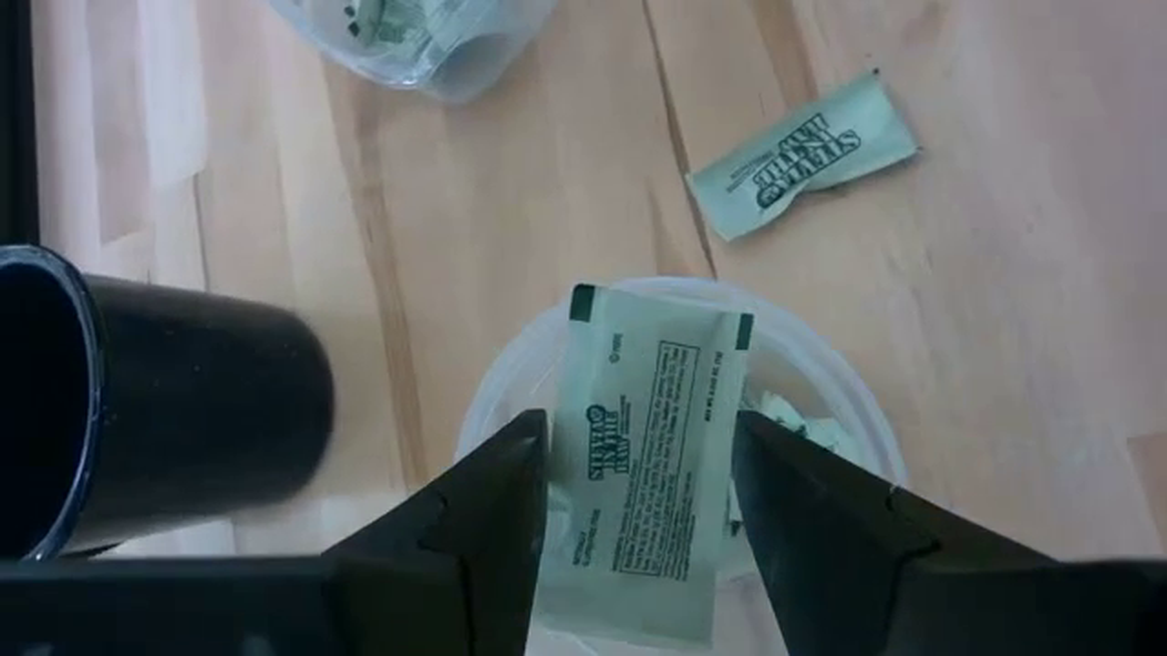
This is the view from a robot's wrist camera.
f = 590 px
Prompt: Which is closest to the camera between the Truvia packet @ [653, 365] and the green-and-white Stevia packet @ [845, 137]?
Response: Truvia packet

